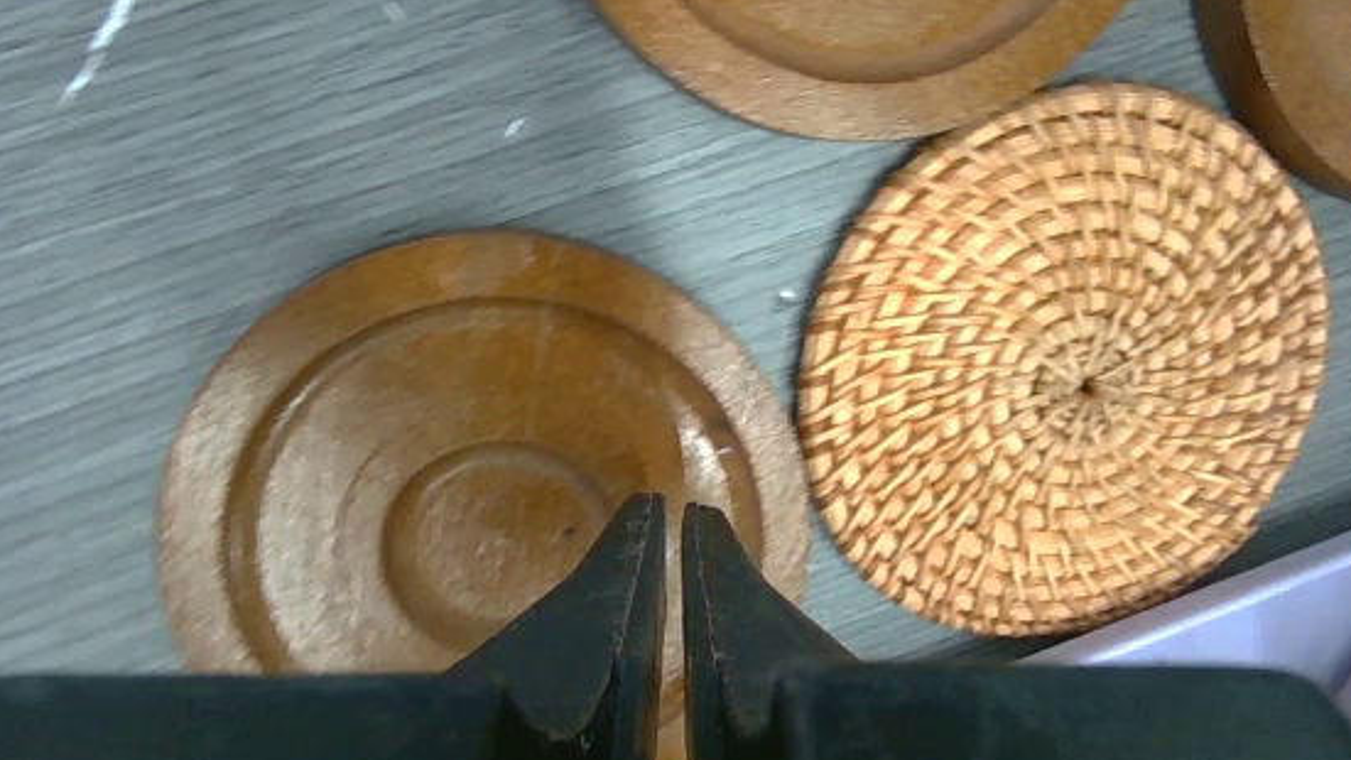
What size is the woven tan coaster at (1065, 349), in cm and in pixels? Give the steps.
Physical size ≈ 10.5 cm
Opposite edges: (812, 477), (1318, 249)
Size in pixels = sqrt((1318 - 812)^2 + (477 - 249)^2) = 555 px
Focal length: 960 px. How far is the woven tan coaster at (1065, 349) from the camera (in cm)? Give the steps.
Distance from the camera = focal length * physical size / size in pixels = 960 * 10.5 / 555 = 18.2 cm
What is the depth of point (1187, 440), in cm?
18.5
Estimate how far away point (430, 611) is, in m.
0.168
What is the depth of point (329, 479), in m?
0.159
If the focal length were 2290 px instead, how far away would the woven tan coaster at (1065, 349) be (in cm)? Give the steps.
Distance from the camera = focal length * physical size / size in pixels = 2290 * 10.5 / 555 = 43.3 cm
